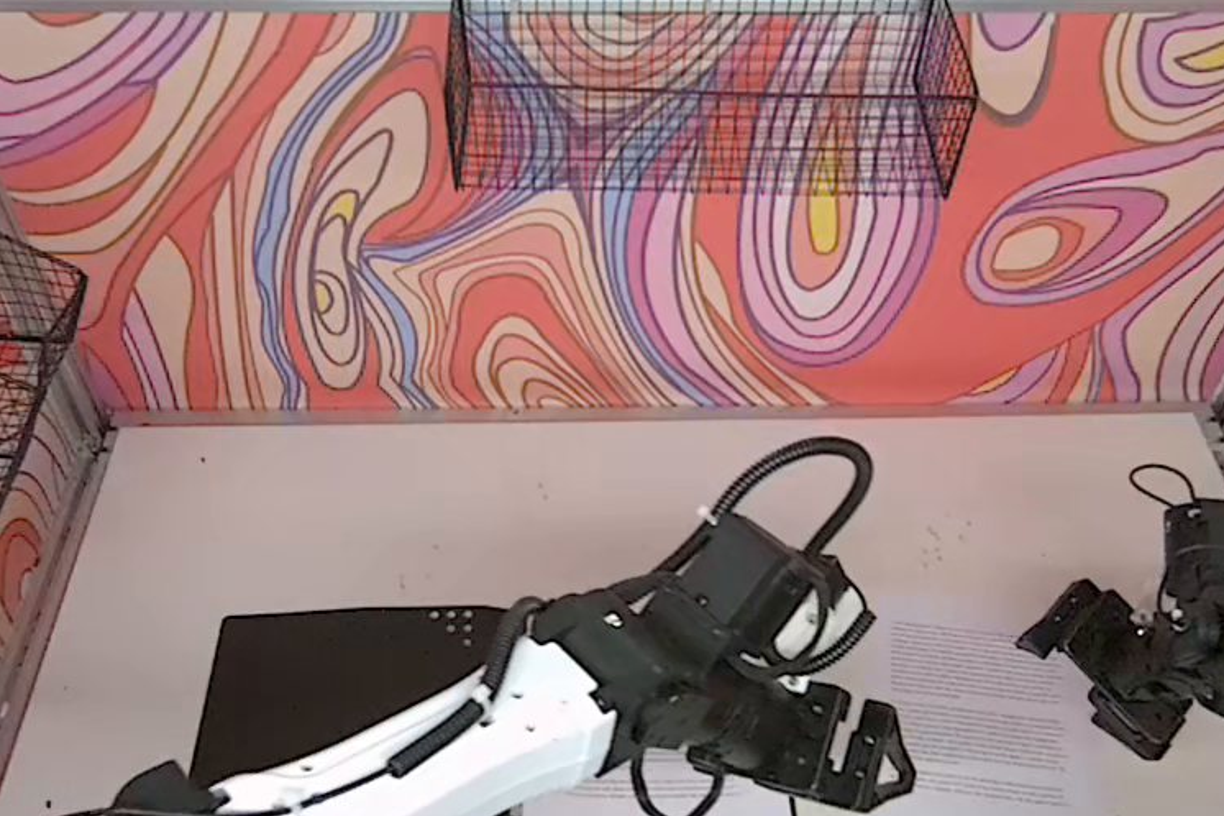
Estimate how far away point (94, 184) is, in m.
1.07
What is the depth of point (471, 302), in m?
1.18
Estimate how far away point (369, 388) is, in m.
1.24
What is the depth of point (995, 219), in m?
1.12
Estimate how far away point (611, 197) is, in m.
1.10
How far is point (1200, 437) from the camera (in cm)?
123.9
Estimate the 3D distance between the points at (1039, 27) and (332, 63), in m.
0.58
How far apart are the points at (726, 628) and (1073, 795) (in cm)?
49.6
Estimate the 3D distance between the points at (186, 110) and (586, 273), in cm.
38.0
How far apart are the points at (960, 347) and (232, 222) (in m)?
0.72
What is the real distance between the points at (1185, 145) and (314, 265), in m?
0.80
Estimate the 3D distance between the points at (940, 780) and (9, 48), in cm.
95.6
